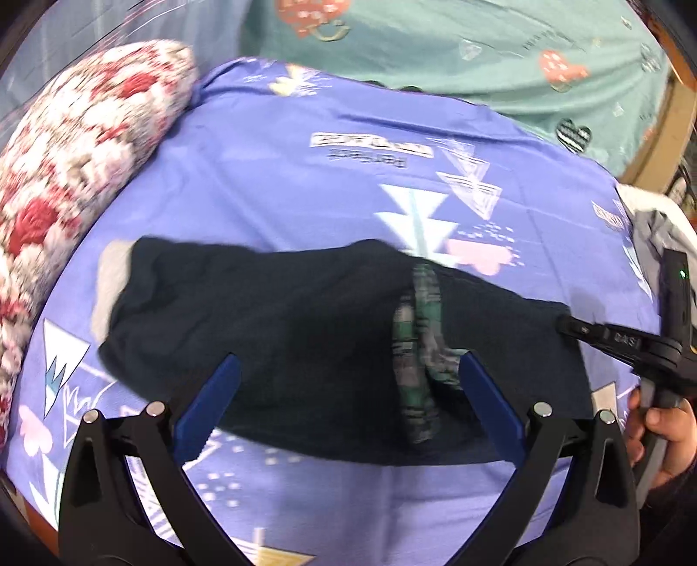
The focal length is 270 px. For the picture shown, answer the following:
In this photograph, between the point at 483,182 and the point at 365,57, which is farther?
the point at 365,57

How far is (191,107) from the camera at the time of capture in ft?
1.302

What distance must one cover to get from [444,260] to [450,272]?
0.038m

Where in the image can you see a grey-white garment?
[654,222]

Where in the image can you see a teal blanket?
(479, 47)

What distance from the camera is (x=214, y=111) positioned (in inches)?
14.89

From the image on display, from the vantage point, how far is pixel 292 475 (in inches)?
5.64

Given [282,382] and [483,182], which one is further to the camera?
[483,182]

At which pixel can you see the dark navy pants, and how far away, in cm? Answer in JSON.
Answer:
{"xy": [279, 322], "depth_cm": 19.5}

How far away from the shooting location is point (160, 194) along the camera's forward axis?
280 millimetres

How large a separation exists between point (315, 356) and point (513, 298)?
19.6 centimetres

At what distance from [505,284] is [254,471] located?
29.7 centimetres

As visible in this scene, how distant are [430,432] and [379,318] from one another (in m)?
0.096

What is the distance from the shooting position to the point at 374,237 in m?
0.278

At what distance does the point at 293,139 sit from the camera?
13.54 inches

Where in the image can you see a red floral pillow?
[73,173]

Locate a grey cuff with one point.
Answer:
(109, 283)

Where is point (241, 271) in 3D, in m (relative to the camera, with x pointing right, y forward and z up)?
(-0.086, 0.204, 0.005)

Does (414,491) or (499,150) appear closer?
(414,491)

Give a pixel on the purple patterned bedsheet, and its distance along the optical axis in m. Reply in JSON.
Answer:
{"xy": [330, 186], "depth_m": 0.309}

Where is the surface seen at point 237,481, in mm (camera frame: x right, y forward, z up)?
(-76, 132, -140)

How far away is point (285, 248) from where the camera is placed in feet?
0.832

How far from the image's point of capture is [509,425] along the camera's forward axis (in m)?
0.065
